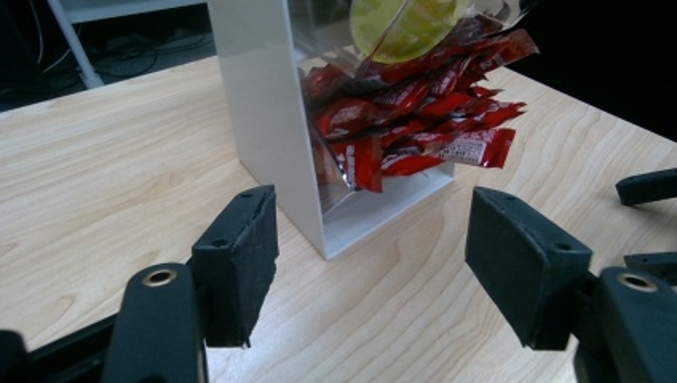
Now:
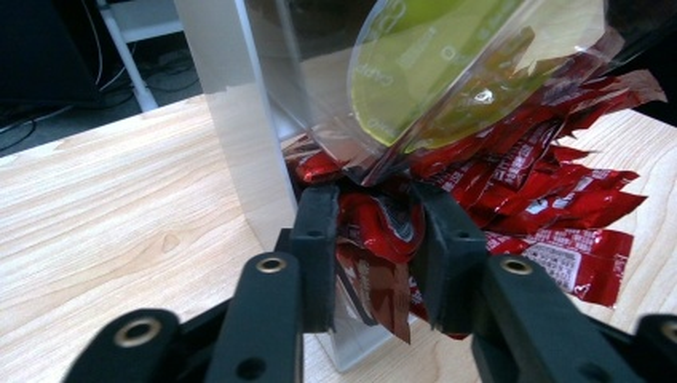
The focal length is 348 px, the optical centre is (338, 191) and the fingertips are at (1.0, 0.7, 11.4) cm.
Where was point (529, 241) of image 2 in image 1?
[455, 139]
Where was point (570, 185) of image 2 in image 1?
[483, 108]
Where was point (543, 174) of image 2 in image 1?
[463, 94]
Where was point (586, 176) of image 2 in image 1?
[493, 103]
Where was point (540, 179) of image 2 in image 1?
[461, 96]
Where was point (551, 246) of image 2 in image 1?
[469, 140]
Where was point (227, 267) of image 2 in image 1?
[228, 195]
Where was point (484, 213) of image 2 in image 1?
[427, 116]
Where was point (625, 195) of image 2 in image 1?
[514, 112]
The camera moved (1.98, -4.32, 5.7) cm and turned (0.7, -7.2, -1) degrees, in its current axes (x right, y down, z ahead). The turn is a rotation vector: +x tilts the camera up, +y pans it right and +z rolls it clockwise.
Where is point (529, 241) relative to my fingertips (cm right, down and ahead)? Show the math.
Same point in image 1: (455, 139)
Lens distortion: small
Without the rotation = (455, 139) rotated by (-0.7, 7.2, 1) degrees = (507, 143)
Parallax in y = 143 − 241 = -98 px
Pixels from centre = 143 − 191 = -48 px
Depth = (focal length × move down − pixels from centre × move ahead) / parallax = (348 × (-4.32) − (-48) × 5.7) / (-98) = (-1503.36 − (-273.6)) / (-98) = -1229.76 / (-98) = 12.5 cm
Right of the camera = (x − centre x) × depth / focal length = (529 − 338) × 12.5 / 348 = 6.9 cm
Down from the camera = (y − centre y) × depth / focal length = (241 − 191) × 12.5 / 348 = 1.8 cm
From the fingertips = (right, down, depth) − fingertips = (6.9, 1.8, 12.5) − (1.0, 0.7, 11.4) = (5.9, 1.1, 1.1) cm
Would the fingertips close on that exact spot? no
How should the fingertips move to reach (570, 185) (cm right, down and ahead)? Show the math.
Same point in image 1: (483, 108)
Lens distortion: small
Without the rotation = (483, 108) rotated by (-0.7, 7.2, 1) degrees = (538, 110)
Parallax in y = 110 − 185 = -75 px
Pixels from centre = 110 − 191 = -81 px
Depth = (focal length × move down − pixels from centre × move ahead) / parallax = (348 × (-4.32) − (-81) × 5.7) / (-75) = (-1503.36 − (-461.7)) / (-75) = -1041.66 / (-75) = 13.9 cm
Right of the camera = (x − centre x) × depth / focal length = (570 − 338) × 13.9 / 348 = 9.3 cm
Down from the camera = (y − centre y) × depth / focal length = (185 − 191) × 13.9 / 348 = -0.2 cm
From the fingertips = (right, down, depth) − fingertips = (9.3, -0.2, 13.9) − (1.0, 0.7, 11.4) = (8.3, -0.9, 2.5) cm
Would the fingertips close on that exact spot? no
